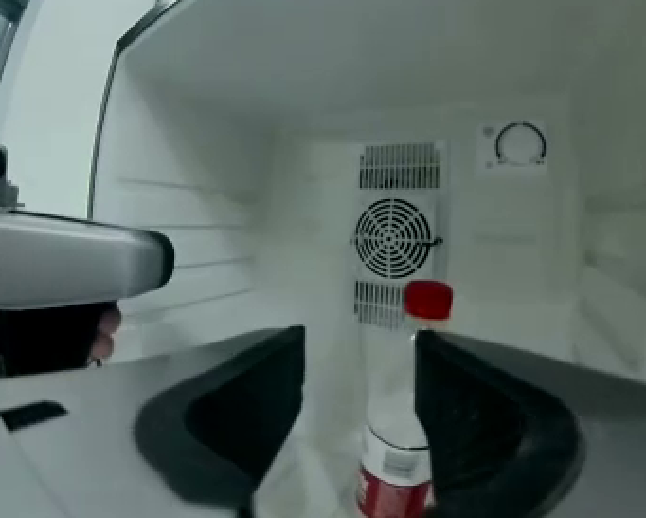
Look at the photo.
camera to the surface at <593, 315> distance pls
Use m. It's roughly 0.156 m from the lens.
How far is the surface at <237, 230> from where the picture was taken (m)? The camera is 0.343 m from the surface at <237, 230>.
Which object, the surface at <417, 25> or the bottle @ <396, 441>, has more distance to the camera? the bottle @ <396, 441>
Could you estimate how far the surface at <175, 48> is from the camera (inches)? Somewhere near 6.7 in.
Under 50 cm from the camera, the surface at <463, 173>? yes
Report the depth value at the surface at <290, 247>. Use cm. Estimated at 36.5 cm.
